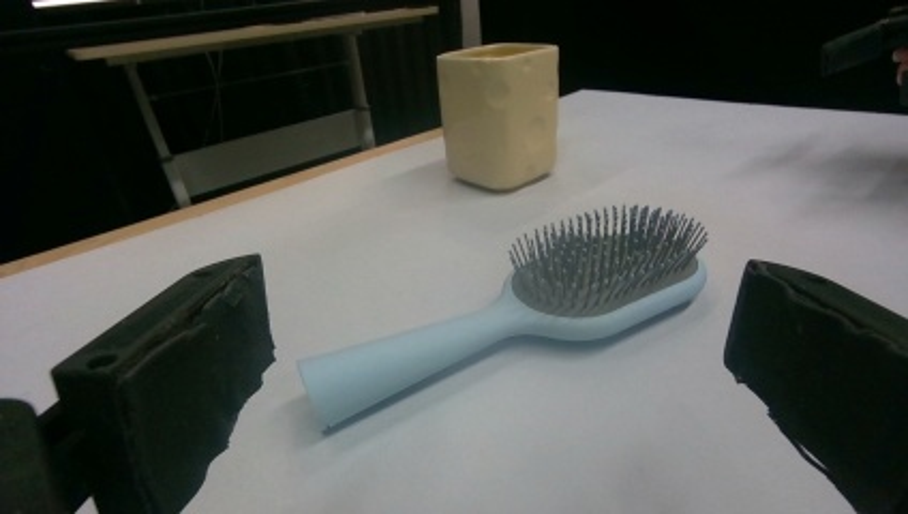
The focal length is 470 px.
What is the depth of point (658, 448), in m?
0.182
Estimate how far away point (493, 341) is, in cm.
23.1
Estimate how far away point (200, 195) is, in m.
1.658
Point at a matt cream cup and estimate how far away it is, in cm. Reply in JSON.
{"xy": [497, 114], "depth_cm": 37.0}
